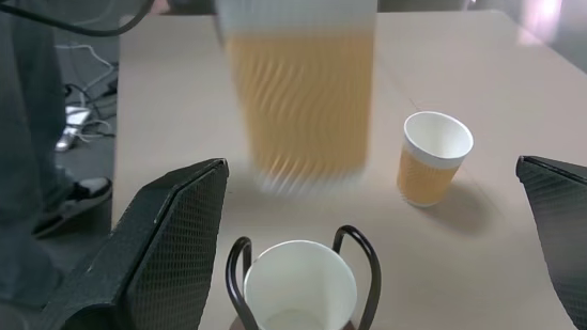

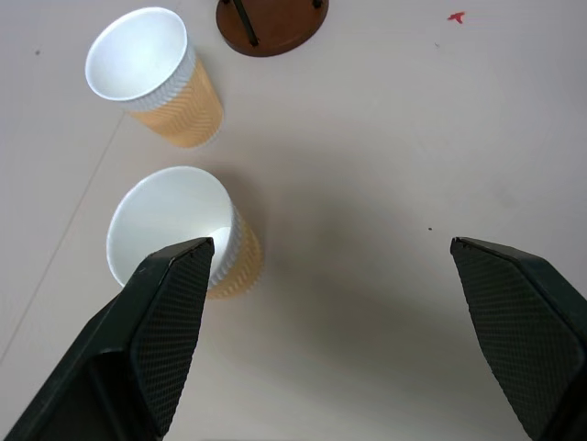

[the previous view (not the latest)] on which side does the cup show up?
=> right
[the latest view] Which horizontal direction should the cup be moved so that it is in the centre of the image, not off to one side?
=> right
